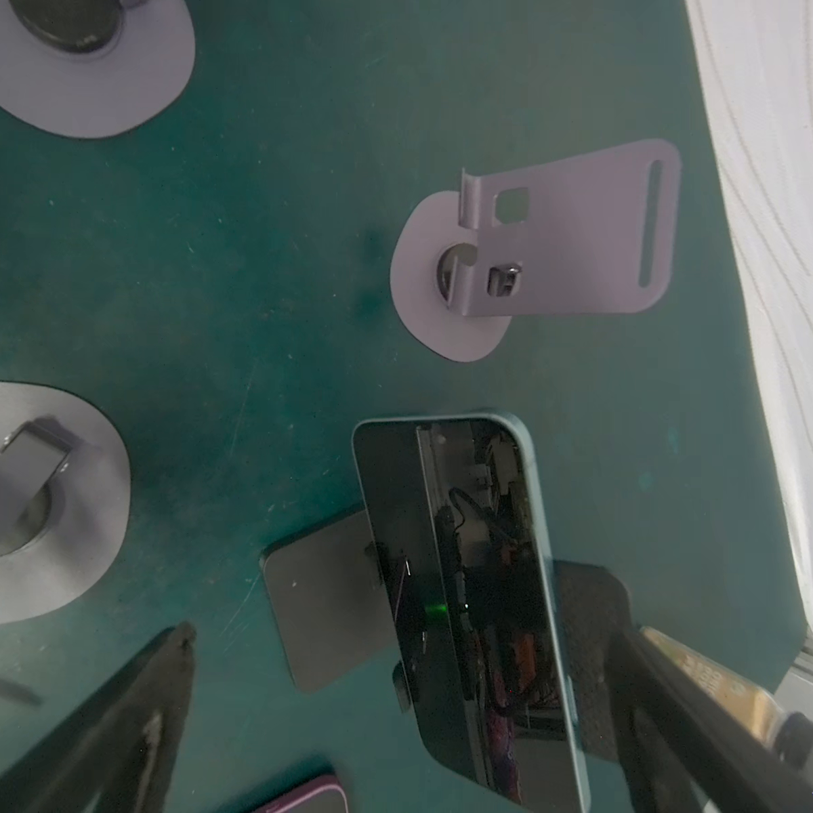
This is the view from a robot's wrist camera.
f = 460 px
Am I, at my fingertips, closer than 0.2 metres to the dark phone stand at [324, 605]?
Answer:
yes
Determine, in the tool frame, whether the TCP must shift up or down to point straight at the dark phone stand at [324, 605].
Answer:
down
